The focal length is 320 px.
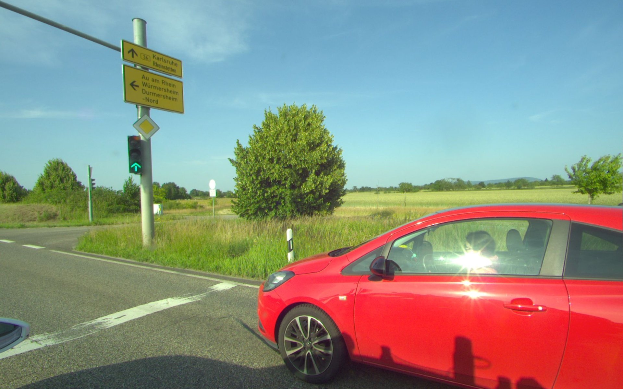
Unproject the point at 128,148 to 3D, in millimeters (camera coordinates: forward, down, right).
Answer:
(9749, -1522, -5608)

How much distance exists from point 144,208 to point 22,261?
2526cm

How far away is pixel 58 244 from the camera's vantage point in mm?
11933

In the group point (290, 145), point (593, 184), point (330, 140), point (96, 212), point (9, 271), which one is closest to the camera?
point (9, 271)

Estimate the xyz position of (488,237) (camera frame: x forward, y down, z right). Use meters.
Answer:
(2.43, 0.27, 1.35)

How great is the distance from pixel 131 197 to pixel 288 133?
20.7 m

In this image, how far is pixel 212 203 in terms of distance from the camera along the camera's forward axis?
67.9 metres

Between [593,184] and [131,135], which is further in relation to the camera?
[593,184]

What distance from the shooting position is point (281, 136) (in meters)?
17.2

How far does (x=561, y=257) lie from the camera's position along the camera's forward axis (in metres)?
3.02

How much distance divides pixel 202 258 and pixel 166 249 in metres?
1.98

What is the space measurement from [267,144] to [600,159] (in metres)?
21.4

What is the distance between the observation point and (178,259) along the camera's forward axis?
26.5 feet

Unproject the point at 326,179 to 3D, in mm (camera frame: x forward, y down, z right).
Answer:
(17673, -1103, 789)

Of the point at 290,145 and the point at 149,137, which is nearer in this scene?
the point at 149,137

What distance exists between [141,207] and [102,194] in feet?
11.4

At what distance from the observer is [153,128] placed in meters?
10.4

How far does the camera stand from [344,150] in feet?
63.6

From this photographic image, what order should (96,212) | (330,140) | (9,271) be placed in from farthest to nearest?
(96,212) → (330,140) → (9,271)

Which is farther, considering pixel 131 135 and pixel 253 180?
pixel 253 180

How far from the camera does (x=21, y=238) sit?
45.4 ft

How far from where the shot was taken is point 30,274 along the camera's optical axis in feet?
22.5

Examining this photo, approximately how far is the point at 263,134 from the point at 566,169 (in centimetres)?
2098
